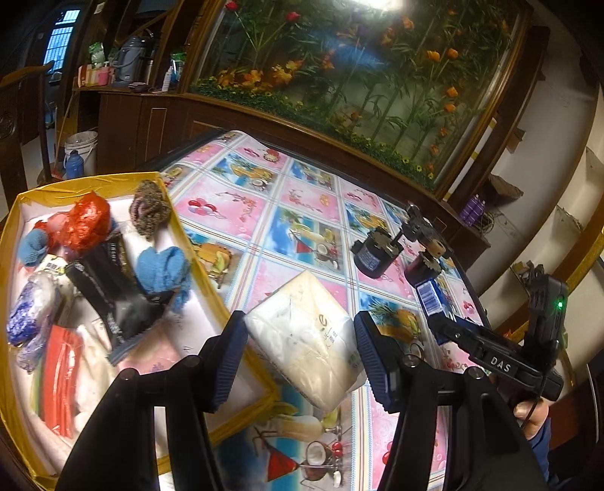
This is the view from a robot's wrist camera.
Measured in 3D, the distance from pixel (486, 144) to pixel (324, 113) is 123.6 cm.
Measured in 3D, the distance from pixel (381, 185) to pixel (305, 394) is 144.8 cm.
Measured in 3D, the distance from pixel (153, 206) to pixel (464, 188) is 186.2 cm.
